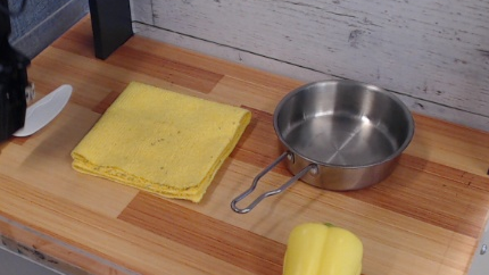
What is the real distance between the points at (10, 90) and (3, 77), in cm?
0.9
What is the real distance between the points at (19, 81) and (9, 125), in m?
0.043
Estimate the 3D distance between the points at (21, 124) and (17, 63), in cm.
6.2
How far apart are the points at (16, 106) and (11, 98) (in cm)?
2.3
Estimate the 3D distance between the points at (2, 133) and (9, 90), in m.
0.034
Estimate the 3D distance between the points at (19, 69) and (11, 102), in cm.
2.6
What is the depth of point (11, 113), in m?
0.492
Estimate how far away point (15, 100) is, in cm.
47.5
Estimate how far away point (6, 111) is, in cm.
47.1
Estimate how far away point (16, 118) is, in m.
0.499
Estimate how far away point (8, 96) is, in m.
0.467
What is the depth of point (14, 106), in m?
0.491
